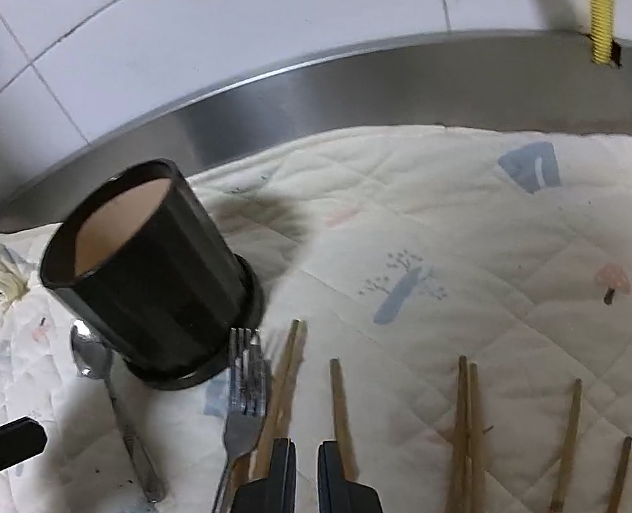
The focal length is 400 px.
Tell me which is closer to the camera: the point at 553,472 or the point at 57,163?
the point at 553,472

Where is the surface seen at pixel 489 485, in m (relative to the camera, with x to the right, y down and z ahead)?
(0.083, 0.101, 0.146)

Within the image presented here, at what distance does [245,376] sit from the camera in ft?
0.752

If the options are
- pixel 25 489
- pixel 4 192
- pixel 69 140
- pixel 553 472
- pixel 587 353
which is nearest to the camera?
pixel 553 472

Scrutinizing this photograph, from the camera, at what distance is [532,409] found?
0.165 m

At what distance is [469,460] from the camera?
157mm

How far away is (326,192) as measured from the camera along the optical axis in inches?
12.20

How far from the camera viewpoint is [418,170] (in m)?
0.280

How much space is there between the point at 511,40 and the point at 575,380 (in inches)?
9.03

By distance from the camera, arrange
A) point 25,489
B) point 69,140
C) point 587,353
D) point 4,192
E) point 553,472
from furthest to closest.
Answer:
point 4,192 → point 69,140 → point 25,489 → point 587,353 → point 553,472

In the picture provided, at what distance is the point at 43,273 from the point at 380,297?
0.672 ft

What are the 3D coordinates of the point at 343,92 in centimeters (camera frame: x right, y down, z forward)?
(2.1, -12.4, 27.5)

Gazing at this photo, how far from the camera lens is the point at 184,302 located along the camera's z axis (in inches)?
8.17

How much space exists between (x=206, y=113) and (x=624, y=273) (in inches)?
12.46

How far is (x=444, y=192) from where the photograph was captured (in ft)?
0.905

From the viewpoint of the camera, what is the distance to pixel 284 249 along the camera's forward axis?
0.299 metres

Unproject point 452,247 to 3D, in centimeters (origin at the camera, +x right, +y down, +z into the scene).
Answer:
(8.9, -0.8, 25.0)

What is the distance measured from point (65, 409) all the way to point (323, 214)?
0.264m

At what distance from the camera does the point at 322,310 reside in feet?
0.814

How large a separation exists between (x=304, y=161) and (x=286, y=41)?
0.328 ft

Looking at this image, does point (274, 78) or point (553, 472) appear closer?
point (553, 472)

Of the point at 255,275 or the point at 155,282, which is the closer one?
the point at 155,282

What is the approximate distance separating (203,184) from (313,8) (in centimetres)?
17.5
